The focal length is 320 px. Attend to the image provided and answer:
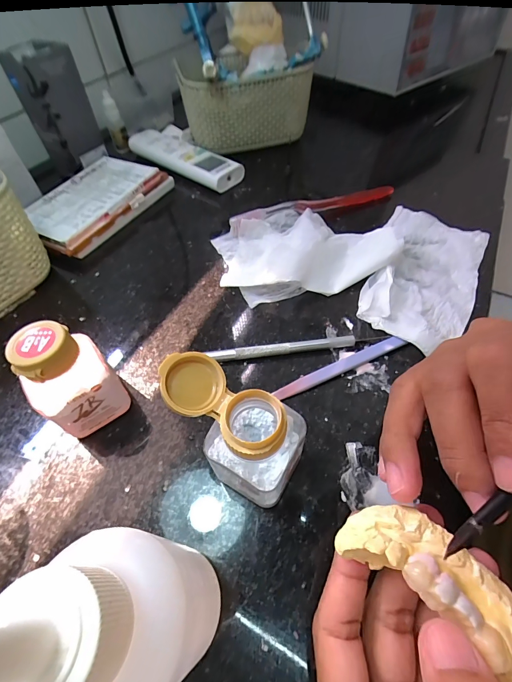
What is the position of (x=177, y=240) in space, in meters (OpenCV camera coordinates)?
(-0.080, -0.103, 0.327)

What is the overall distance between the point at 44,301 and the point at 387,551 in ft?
1.004

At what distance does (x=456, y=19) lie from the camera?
1.688 feet

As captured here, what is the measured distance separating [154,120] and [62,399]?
22.20 inches

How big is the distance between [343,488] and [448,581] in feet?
0.256

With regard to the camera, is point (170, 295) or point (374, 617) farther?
point (170, 295)

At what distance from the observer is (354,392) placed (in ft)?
0.712

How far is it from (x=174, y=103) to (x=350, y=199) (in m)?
0.420

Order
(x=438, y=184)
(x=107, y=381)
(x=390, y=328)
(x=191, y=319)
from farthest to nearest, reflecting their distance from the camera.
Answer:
(x=438, y=184)
(x=191, y=319)
(x=390, y=328)
(x=107, y=381)

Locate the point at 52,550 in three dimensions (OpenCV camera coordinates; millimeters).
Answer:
(-107, 110, 168)

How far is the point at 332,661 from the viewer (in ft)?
0.387

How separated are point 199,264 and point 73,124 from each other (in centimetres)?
29.1

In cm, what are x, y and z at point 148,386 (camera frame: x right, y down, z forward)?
(-7.6, 3.2, 22.6)

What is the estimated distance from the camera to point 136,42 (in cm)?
52.9

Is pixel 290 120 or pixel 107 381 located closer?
pixel 107 381

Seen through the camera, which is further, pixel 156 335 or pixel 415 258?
pixel 415 258

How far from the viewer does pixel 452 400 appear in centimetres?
12.2

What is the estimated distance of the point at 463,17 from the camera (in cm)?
52.1

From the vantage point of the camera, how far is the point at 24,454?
20.1 centimetres

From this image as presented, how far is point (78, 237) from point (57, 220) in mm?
36

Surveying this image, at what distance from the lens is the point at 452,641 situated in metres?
0.098

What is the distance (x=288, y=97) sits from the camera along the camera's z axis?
39.4cm

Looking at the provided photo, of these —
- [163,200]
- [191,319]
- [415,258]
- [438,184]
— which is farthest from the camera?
[438,184]
